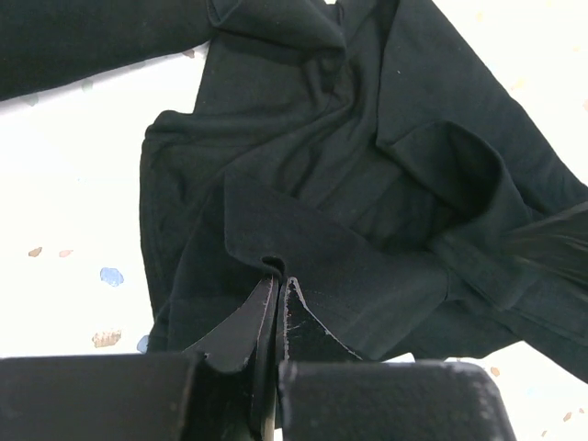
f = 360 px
* **extra depth of the surface at (x=550, y=135) over the surface at (x=309, y=264) (cm):** 12
* **estimated depth of the surface at (x=100, y=115) (cm):** 23
* **distant one of the surface at (x=390, y=112), the surface at (x=179, y=46):** surface at (x=390, y=112)
* **viewer distance to the surface at (x=243, y=144) (cm):** 25
* **the surface at (x=417, y=132) depth estimate (cm):** 26
